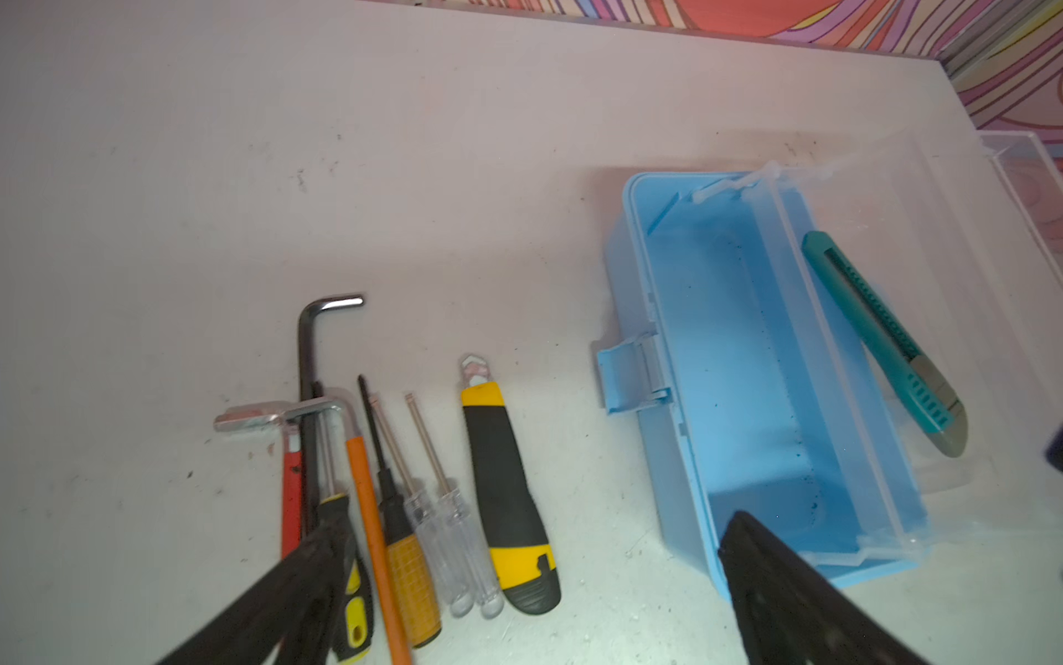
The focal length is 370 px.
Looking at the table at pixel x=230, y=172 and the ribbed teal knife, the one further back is the table.
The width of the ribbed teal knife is three centimetres.
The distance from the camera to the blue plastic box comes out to thirty-two centimetres.
